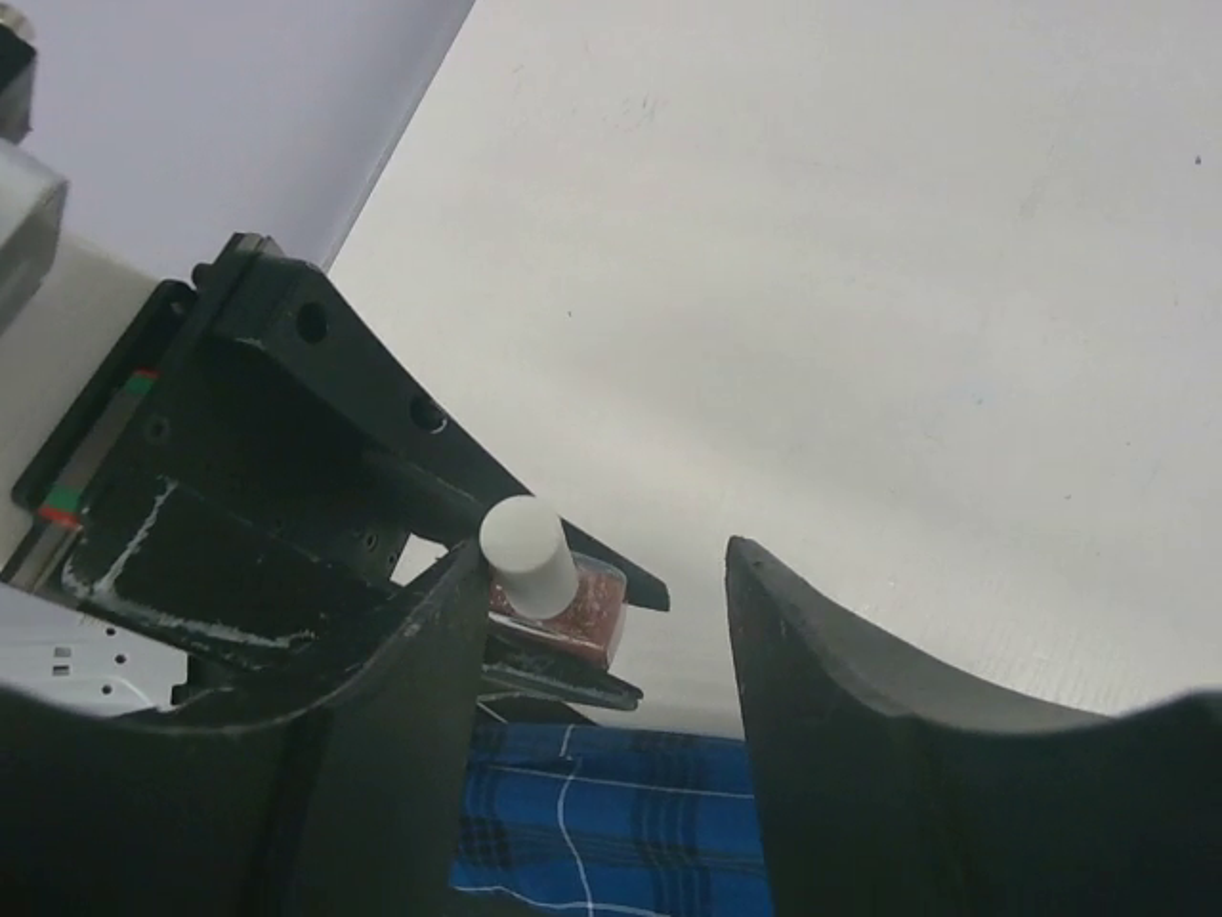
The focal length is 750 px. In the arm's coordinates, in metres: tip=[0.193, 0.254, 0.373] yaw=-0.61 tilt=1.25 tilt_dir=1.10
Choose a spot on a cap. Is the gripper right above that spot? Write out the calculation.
Cap: at (524, 545)
Where the gripper would land: (834, 671)
Offset right in the image: about -0.011 m
Offset up in the image: about 0.001 m
Image right, in the arm's axes = (cos(yaw), sin(yaw)) = (cos(-0.61), sin(-0.61)) = (0.820, -0.573)
Image up, in the arm's axes = (-sin(yaw), cos(yaw)) = (0.573, 0.820)
Move = offset right * image right + offset up * image up = -0.011 * (0.820, -0.573) + 0.001 * (0.573, 0.820) = (-0.008, 0.007) m
Goal = tip + move = (0.193, 0.254) + (-0.008, 0.007) = (0.185, 0.261) m
Length of the move = sqrt((-0.008)^2 + 0.007^2) = 0.011 m
Lined up (within 0.02 m)? 0.011 < 0.02, so yes
